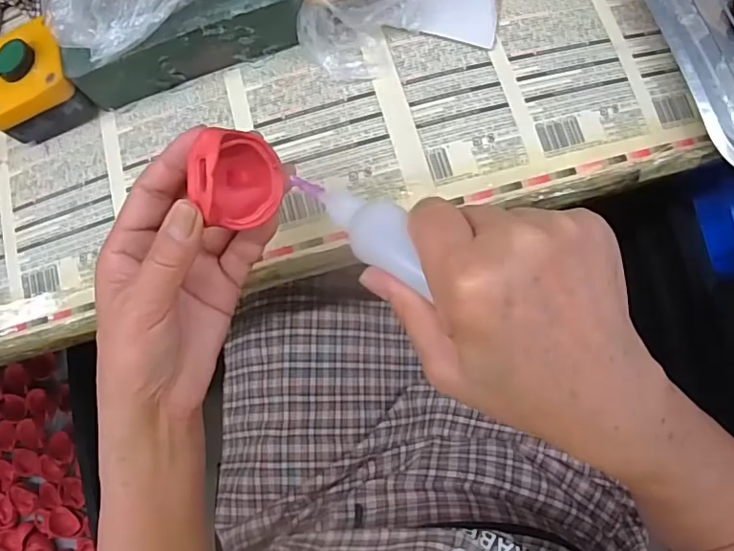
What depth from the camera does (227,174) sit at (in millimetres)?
282

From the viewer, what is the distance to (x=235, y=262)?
1.001 feet

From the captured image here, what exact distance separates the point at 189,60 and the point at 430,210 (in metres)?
0.224

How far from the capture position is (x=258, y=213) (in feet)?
0.925

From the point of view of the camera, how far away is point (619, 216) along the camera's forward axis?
621mm

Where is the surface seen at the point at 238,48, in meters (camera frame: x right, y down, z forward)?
(-0.083, -0.151, 0.366)

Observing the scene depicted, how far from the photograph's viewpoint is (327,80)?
15.05 inches

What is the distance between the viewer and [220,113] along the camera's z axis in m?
0.382

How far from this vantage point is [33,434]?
0.769 m

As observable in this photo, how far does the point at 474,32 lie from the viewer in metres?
0.384

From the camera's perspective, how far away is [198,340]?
295 millimetres

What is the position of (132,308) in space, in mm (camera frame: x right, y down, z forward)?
(-107, 15, 256)

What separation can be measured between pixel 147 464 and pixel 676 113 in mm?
416

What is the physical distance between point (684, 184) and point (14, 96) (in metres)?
0.579

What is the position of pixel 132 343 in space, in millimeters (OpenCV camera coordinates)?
(-109, 32, 259)
